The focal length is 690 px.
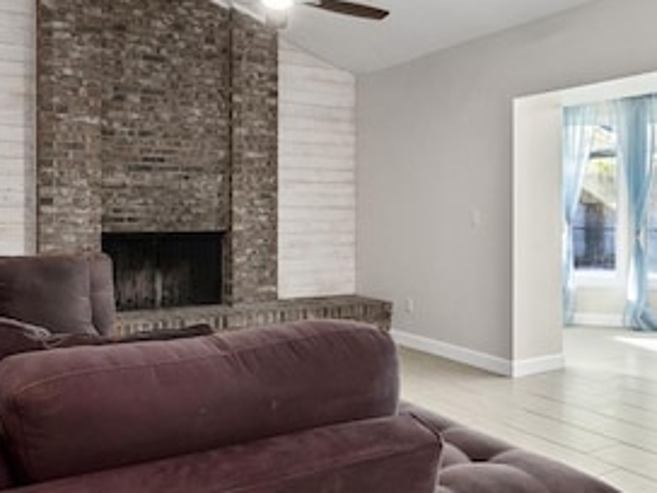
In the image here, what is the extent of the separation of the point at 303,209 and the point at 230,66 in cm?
151

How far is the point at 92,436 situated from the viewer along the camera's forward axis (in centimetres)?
111

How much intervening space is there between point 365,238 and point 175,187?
1931 millimetres

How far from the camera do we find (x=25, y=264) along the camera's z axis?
11.9 ft

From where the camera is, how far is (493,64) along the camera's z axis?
5.24m

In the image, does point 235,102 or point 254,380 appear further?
point 235,102

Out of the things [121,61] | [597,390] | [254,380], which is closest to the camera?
[254,380]

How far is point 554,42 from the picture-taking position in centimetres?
470

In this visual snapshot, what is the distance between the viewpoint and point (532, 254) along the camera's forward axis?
5.26 m

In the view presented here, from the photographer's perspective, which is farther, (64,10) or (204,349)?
(64,10)

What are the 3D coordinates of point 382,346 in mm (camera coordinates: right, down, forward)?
(116, 207, 1449)

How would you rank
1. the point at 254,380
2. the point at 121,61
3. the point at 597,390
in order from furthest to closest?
the point at 121,61, the point at 597,390, the point at 254,380

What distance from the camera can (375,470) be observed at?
126cm

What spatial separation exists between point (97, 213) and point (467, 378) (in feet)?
10.6

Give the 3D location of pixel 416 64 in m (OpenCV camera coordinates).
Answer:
(0.79, -1.64, 6.06)

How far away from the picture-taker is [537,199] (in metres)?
5.26

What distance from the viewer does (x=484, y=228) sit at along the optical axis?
17.9 ft

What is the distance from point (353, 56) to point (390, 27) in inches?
34.7

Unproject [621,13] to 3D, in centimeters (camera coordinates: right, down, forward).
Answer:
(185, -147, 421)

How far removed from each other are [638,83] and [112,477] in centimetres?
430

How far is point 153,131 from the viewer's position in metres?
6.04

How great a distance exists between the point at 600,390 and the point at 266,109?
3.73 meters
